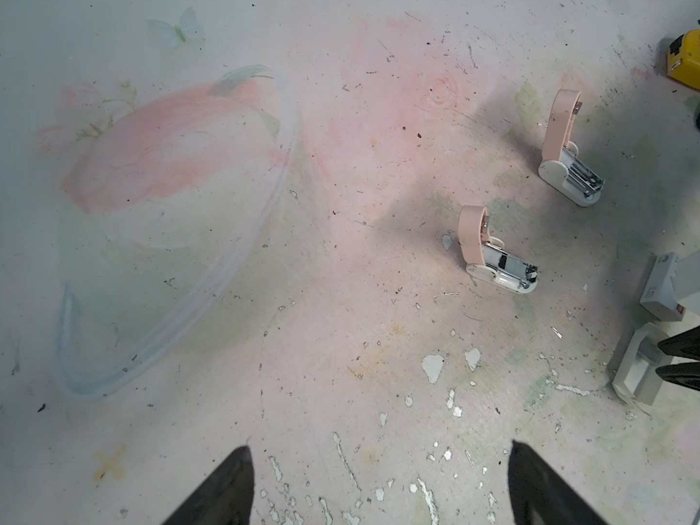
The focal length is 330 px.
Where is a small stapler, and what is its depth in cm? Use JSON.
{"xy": [563, 170], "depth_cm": 29.5}
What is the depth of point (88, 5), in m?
0.269
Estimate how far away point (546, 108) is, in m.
0.340
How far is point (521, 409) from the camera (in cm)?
27.2
